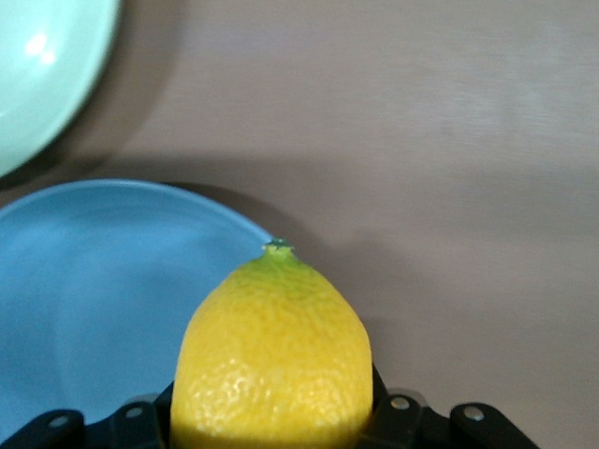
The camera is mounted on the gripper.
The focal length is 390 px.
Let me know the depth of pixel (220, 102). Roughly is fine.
Somewhere near 17cm.
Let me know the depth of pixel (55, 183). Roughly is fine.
Somewhere near 19cm.
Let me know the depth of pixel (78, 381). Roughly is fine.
Somewhere near 20cm.
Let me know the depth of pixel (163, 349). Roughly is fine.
Somewhere near 19cm.
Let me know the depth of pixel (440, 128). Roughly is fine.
Somewhere near 17cm.
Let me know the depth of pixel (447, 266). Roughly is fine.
Somewhere near 18cm.
